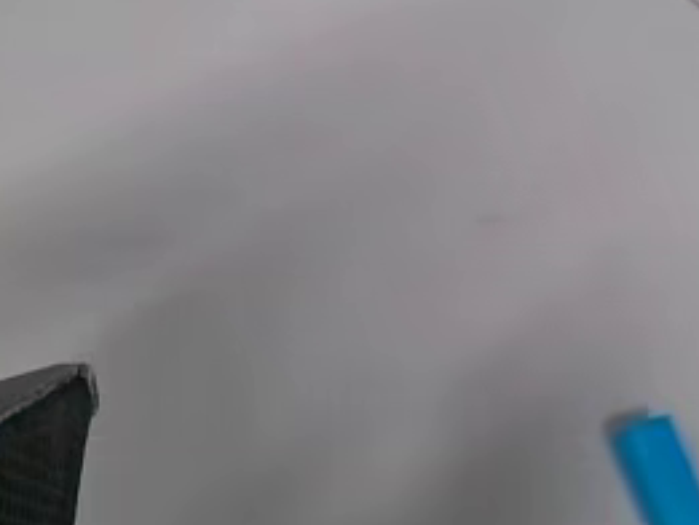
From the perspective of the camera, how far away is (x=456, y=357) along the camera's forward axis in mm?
196

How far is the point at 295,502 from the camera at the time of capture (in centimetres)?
16.9

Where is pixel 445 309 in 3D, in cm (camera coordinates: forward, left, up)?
(20.2, -1.8, -0.9)

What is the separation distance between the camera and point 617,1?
10.72 inches

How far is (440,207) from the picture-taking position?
0.714 feet

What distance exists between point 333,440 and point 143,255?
4.9 centimetres

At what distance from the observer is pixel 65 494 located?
9.1 cm

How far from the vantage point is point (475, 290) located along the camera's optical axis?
207 mm

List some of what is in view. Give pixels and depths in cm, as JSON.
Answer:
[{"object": "cap", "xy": [670, 502], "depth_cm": 18.4}]

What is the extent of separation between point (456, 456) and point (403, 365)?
0.77 inches

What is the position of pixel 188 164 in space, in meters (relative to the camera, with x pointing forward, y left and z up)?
(0.209, 0.032, 0.019)

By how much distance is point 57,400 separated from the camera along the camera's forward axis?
0.088 metres

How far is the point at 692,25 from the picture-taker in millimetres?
273
